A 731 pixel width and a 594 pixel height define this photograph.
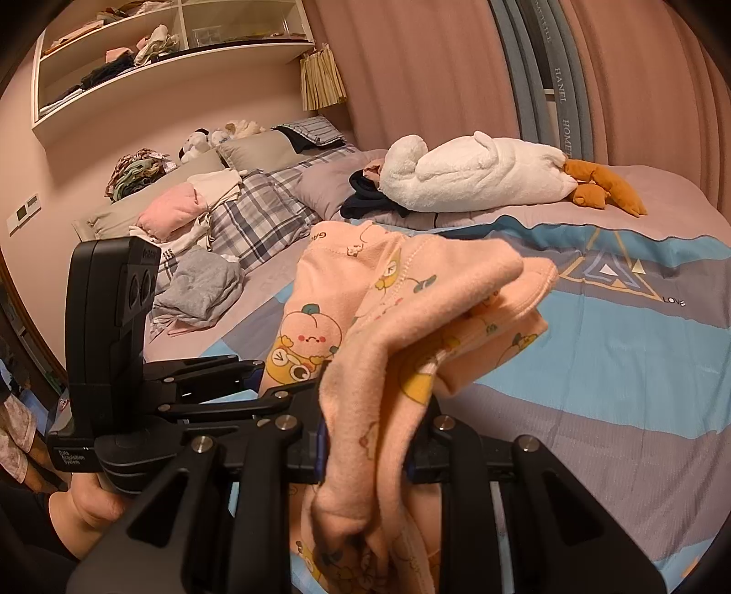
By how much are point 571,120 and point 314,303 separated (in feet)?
3.852

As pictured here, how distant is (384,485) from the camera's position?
0.068 meters

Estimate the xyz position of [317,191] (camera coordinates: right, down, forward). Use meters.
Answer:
(-0.180, -0.390, 0.919)

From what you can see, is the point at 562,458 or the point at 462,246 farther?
the point at 562,458

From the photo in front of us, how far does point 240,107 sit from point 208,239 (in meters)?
0.954

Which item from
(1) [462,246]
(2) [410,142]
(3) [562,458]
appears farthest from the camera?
(2) [410,142]

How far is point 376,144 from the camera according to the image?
1341 mm

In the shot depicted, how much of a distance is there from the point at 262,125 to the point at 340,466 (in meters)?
1.617

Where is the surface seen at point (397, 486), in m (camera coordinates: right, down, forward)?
(0.008, 0.053, 0.069)

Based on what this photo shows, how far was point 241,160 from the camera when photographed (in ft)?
3.393

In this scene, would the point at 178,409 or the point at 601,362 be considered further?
the point at 601,362

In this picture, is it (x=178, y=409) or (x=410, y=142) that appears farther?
(x=410, y=142)

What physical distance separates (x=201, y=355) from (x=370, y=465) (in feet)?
1.858

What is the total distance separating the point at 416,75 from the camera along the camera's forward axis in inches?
38.67

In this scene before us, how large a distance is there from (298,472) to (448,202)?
660mm

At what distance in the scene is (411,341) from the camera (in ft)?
0.247

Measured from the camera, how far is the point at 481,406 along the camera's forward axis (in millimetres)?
292

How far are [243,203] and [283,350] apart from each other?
0.842 m

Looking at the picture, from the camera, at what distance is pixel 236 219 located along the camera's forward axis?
2.628ft

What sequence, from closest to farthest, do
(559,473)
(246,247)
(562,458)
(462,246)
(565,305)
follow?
(559,473) → (462,246) → (562,458) → (565,305) → (246,247)

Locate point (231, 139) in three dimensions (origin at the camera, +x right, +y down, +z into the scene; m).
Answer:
(-0.640, -0.765, 1.040)

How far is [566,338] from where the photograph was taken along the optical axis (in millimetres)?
323

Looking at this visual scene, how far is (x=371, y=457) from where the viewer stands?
6.9 cm
